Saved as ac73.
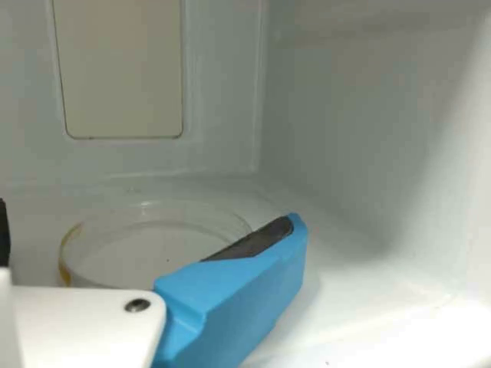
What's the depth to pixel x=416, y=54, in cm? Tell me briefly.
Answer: Looks like 17.0 centimetres.
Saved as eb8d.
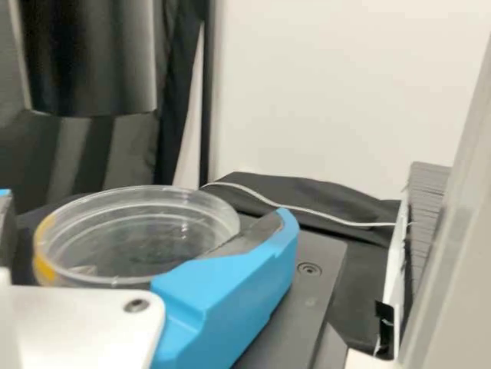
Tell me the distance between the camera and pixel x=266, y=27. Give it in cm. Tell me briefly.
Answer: 78.7 centimetres.
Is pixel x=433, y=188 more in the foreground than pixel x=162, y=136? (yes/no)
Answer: yes
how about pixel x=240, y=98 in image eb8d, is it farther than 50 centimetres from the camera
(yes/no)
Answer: yes
